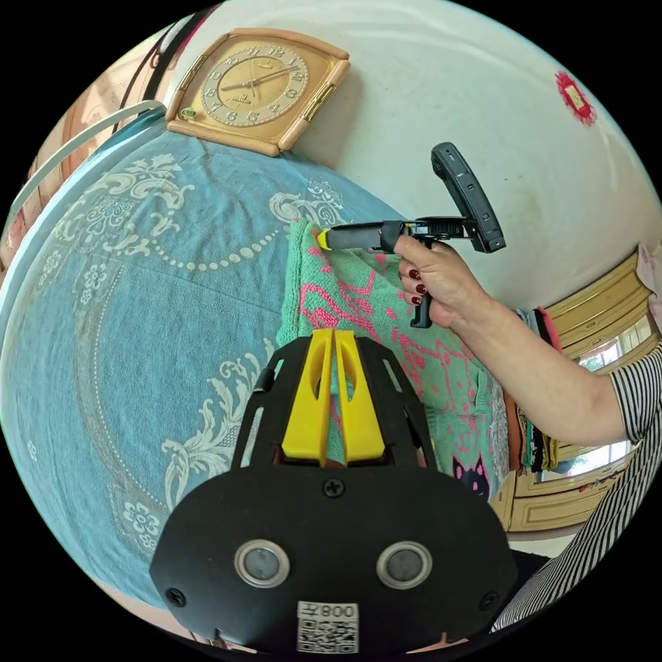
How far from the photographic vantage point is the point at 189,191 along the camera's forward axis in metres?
0.240

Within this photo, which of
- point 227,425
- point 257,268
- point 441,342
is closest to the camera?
point 227,425

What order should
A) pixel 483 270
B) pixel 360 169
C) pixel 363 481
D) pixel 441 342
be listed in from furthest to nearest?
pixel 483 270 > pixel 360 169 > pixel 441 342 > pixel 363 481

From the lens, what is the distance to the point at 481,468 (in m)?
0.362

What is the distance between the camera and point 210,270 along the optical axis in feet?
0.743

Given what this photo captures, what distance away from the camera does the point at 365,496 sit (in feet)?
0.140

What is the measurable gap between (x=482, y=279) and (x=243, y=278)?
1297 mm

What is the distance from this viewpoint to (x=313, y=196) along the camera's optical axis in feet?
1.345

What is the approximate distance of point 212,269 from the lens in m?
0.228

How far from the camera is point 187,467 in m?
0.136

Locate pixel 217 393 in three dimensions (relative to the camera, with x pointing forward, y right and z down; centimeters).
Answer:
(18.5, -12.1, 6.6)

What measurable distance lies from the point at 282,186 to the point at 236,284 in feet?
0.934

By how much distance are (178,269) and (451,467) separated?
1.896 ft

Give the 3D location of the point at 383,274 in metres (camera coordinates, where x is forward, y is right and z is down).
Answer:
(0.397, 0.110, -0.119)

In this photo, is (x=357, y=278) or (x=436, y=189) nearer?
(x=357, y=278)

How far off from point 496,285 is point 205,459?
155.7 centimetres

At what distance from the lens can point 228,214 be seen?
26.9 cm

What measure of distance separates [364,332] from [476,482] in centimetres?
51.9

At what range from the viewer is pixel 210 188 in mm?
266

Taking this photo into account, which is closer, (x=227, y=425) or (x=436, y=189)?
(x=227, y=425)

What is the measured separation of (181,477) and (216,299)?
0.205 m

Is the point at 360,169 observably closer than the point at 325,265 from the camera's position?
No

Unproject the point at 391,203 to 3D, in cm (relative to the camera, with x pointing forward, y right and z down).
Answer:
(64.8, 22.8, -49.1)
